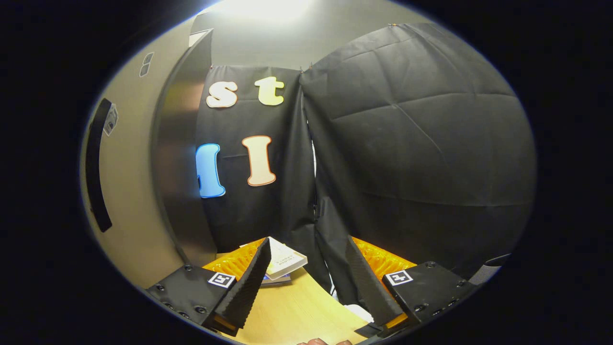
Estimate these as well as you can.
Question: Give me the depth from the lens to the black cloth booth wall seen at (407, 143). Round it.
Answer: 40 cm

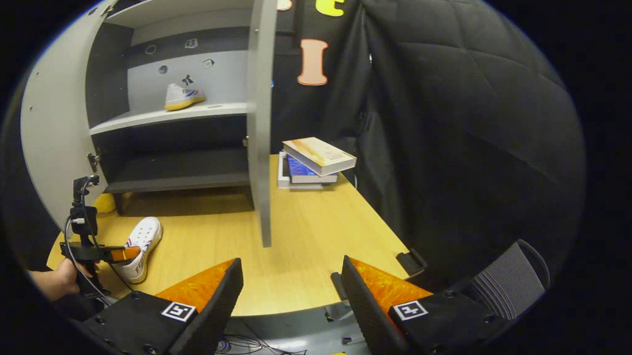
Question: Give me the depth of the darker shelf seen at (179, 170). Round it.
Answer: 45 cm

